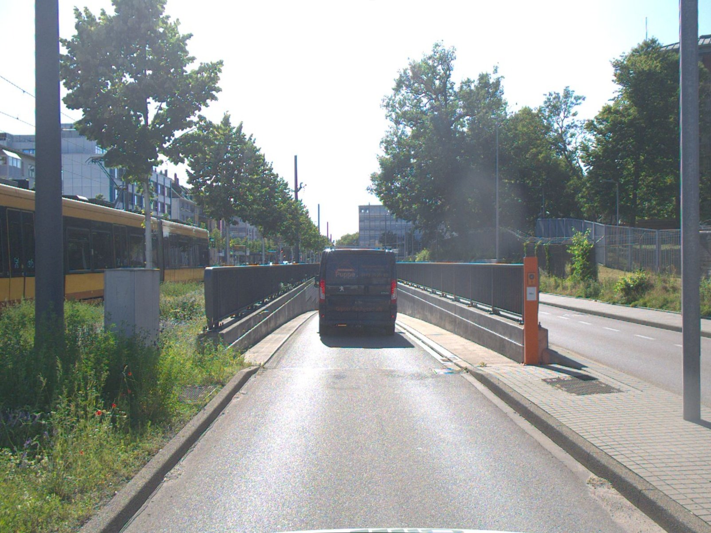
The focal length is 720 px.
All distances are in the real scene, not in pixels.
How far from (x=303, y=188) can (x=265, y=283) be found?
40142 mm

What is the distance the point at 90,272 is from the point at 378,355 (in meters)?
11.7

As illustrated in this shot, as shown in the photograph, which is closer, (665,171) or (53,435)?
(53,435)

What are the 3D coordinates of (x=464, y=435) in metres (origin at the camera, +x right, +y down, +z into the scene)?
(1.03, 1.53, 6.80)

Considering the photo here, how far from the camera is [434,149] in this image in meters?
67.5

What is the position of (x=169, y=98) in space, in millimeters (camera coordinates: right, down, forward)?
(-3413, -2937, 13184)

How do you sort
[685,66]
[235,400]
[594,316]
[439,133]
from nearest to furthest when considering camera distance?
[685,66] → [235,400] → [594,316] → [439,133]

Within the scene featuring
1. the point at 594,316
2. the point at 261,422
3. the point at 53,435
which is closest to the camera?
the point at 53,435

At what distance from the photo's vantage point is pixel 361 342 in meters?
16.8

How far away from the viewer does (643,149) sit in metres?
50.8

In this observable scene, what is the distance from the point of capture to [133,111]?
525 inches

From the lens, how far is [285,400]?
8566 millimetres

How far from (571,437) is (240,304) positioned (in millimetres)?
9488

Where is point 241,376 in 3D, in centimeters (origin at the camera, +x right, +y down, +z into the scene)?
(-156, 143, 986)

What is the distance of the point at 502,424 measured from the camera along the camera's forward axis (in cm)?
730

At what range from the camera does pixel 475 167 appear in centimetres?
6432

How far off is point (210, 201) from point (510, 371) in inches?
578

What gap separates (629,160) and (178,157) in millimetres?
47593

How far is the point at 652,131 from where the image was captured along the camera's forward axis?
49376 mm

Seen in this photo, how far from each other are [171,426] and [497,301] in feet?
31.1

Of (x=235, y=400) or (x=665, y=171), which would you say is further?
(x=665, y=171)

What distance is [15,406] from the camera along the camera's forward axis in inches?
243

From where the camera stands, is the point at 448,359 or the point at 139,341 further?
the point at 448,359
